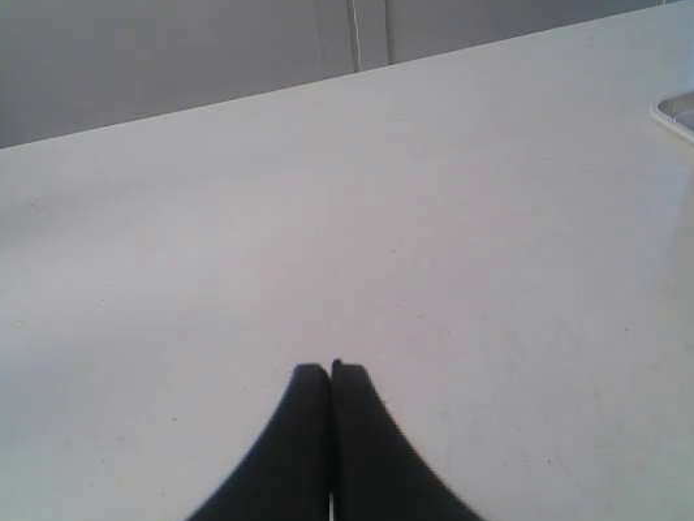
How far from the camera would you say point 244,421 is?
32.8 cm

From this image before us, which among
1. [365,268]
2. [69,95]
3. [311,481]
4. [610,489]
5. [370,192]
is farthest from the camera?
[69,95]

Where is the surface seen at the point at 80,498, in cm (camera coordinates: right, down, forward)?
(-12.5, 11.1, 30.0)

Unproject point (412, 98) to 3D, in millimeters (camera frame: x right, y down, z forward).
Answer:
(68, -169, 665)

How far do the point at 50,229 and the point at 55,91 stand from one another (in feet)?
1.896

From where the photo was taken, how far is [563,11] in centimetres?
116.0

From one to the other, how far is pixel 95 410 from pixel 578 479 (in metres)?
0.242

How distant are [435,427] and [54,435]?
196 millimetres

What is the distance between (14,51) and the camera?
94.6cm

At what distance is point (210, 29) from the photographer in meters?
1.012

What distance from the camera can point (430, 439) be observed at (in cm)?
30.6

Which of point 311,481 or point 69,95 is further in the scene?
point 69,95

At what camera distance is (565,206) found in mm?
458

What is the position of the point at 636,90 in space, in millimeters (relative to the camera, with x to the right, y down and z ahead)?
(266, -157, 603)

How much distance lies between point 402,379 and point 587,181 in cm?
23.8

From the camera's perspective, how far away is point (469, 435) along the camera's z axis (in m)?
0.306

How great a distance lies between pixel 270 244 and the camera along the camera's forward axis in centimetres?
46.1

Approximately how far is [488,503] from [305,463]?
21.7 centimetres

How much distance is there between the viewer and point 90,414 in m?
0.343

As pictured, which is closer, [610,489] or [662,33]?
[610,489]

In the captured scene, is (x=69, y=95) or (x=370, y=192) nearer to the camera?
(x=370, y=192)

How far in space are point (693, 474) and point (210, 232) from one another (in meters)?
0.341

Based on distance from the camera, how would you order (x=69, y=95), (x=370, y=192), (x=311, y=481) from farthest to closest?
(x=69, y=95), (x=370, y=192), (x=311, y=481)
